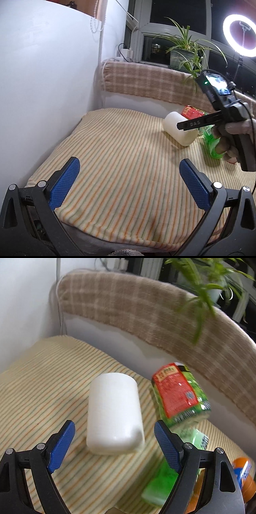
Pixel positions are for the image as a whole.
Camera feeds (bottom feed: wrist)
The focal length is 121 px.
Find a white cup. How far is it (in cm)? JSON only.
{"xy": [115, 413], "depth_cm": 12.6}
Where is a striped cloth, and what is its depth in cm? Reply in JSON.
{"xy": [24, 395], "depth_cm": 19.0}
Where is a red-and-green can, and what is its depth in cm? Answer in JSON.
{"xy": [178, 392], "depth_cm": 15.0}
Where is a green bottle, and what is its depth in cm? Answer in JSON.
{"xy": [168, 474], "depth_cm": 10.7}
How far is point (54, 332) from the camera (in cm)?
35.9
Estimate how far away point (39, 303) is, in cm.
24.3
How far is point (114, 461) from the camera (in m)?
0.15
